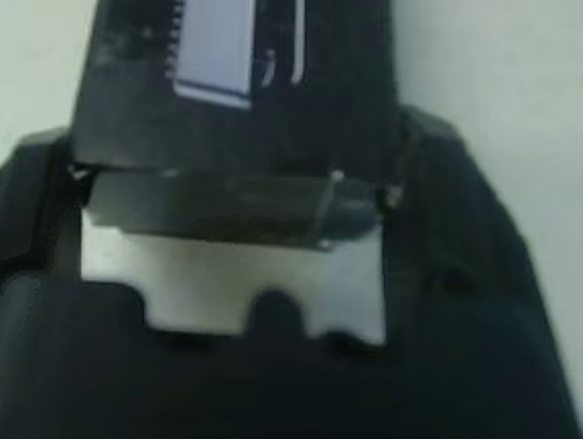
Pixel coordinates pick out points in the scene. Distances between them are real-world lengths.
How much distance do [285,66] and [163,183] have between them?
0.028 metres

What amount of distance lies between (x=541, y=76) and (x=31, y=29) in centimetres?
13.8

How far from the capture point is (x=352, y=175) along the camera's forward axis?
9.2cm

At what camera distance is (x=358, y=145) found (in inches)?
3.69

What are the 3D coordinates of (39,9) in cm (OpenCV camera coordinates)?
(-7.4, -6.2, 16.5)

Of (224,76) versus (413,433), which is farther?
(224,76)

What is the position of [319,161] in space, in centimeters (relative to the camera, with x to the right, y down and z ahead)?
(0.4, -0.9, 9.2)

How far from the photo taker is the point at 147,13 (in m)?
0.102

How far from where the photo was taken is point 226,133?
93mm

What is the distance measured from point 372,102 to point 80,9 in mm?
109

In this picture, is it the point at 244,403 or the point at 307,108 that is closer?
the point at 244,403

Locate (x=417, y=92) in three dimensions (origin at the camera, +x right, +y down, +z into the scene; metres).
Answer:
(0.032, -0.032, 0.155)

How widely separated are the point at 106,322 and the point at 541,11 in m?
0.156

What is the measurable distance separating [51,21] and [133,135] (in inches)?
3.74

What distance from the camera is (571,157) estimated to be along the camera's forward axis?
147 mm

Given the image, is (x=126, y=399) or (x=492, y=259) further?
(x=492, y=259)

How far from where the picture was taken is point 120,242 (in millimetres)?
133

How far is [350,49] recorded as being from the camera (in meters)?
0.101

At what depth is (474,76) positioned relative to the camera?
15.7 cm

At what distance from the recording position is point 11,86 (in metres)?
0.153
